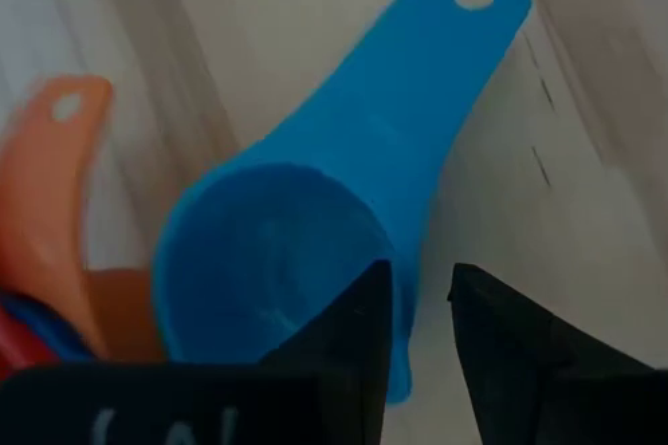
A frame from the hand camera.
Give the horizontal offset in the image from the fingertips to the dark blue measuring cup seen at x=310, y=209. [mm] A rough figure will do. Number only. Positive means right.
-34
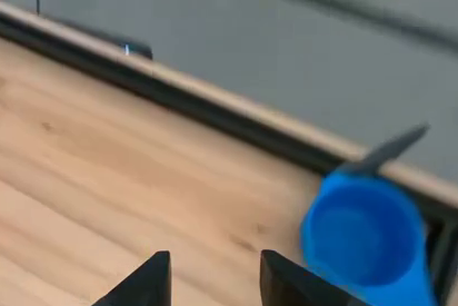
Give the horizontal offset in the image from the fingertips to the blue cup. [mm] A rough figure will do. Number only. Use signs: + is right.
132
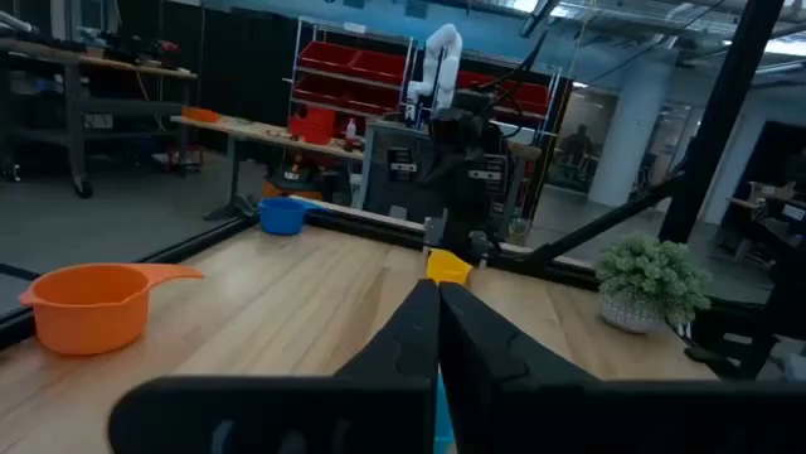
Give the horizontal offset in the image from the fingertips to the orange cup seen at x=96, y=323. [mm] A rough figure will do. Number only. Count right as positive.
-269
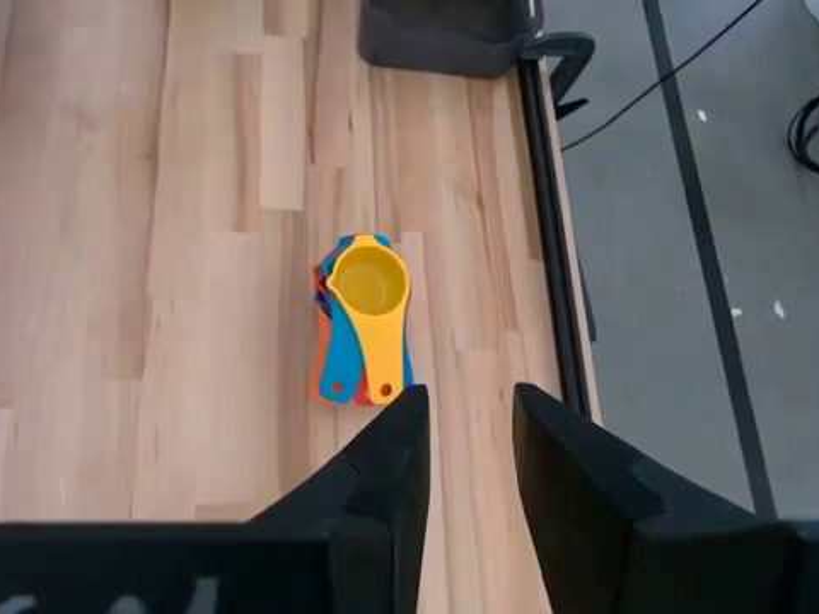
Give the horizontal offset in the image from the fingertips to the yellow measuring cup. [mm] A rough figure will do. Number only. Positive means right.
-57
